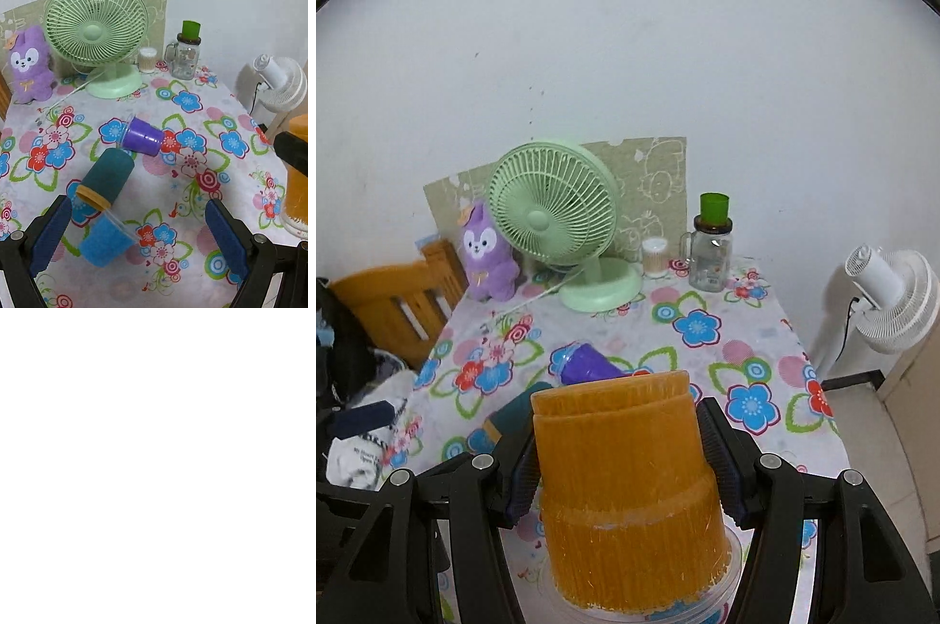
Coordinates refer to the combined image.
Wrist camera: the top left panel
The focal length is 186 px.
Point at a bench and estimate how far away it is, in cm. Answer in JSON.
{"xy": [196, 105], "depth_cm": 48.6}
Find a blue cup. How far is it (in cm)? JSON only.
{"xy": [105, 244], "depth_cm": 23.5}
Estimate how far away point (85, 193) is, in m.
0.28
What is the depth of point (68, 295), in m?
0.23
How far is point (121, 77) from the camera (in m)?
0.52
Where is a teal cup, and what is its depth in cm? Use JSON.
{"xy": [105, 175], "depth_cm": 30.8}
